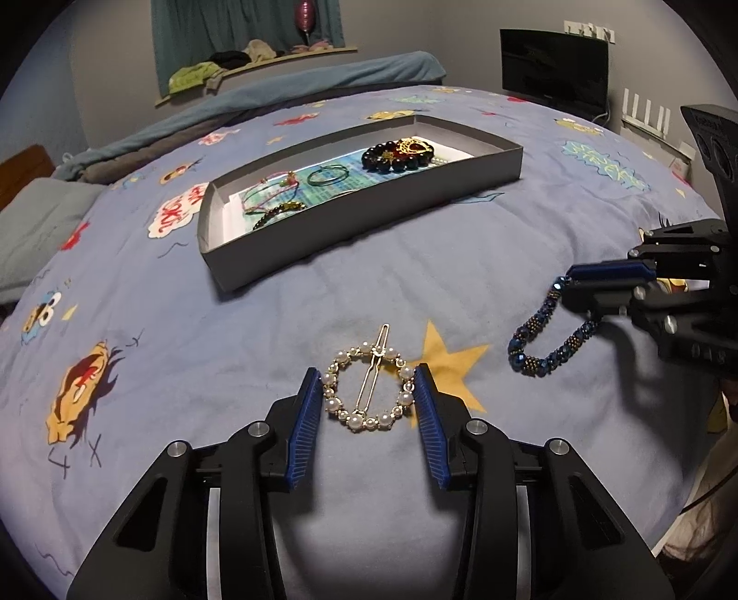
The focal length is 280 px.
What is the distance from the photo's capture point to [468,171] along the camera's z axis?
0.20 metres

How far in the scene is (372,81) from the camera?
0.92 m

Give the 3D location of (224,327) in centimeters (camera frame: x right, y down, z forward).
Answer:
(-8.7, 1.3, 15.6)

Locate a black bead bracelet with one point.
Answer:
(388, 157)

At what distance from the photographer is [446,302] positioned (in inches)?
5.72

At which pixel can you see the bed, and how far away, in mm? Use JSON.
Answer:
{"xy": [231, 342], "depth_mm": 146}

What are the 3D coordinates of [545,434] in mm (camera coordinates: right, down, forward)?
(77, 56, 97)

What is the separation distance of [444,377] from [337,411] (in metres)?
0.05

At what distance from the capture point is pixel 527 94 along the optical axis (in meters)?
1.12

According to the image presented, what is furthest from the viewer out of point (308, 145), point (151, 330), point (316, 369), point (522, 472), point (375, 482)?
point (308, 145)

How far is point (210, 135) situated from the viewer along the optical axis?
0.70 metres

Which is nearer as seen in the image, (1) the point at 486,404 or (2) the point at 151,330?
(1) the point at 486,404

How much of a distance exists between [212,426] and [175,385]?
38 mm

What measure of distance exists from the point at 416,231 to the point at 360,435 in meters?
0.14

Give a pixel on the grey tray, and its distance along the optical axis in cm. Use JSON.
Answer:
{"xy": [369, 222], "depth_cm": 19.7}

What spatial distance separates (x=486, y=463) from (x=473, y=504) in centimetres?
1.2

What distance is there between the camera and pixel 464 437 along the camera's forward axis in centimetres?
7.4

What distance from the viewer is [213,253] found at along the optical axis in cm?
15.8

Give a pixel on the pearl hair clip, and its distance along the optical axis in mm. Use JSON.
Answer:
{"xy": [371, 383], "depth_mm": 120}

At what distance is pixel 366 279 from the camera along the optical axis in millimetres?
165

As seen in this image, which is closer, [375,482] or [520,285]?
[375,482]
